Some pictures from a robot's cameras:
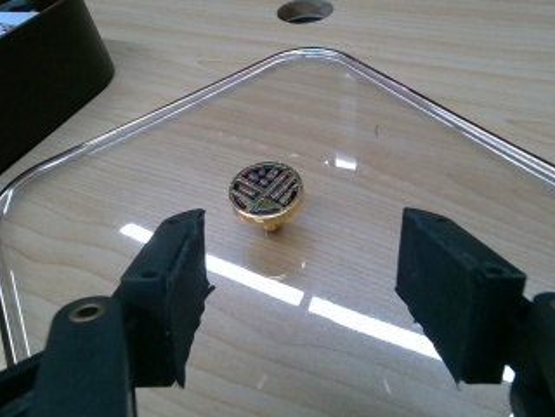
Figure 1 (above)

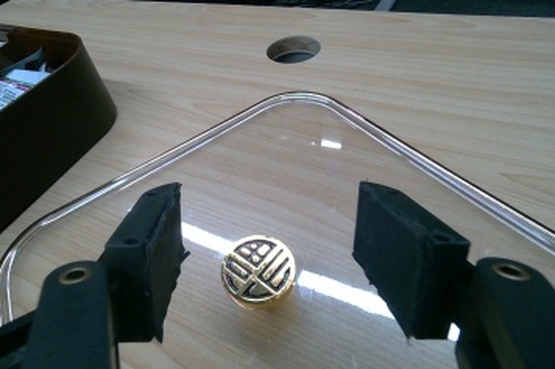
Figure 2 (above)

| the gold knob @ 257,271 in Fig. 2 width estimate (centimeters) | 3 |
